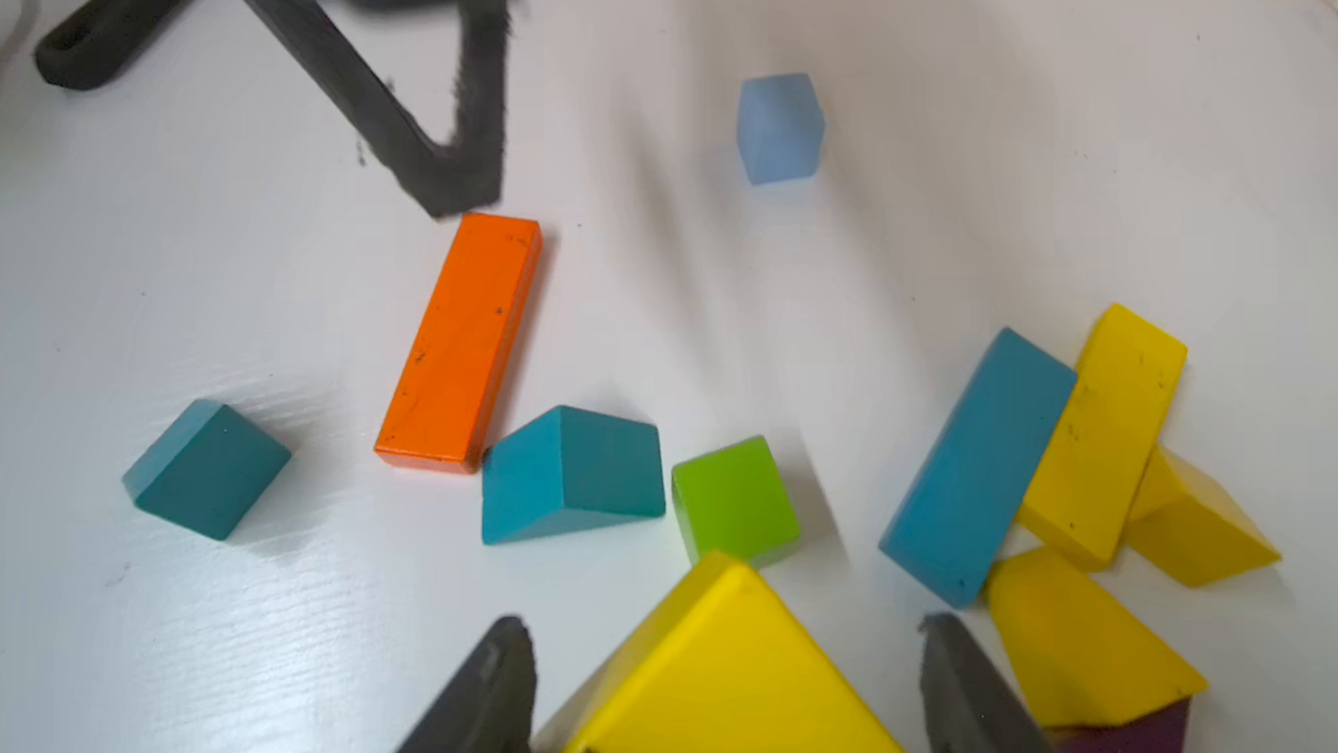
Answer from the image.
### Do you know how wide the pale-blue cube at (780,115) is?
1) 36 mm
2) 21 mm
1) 36 mm

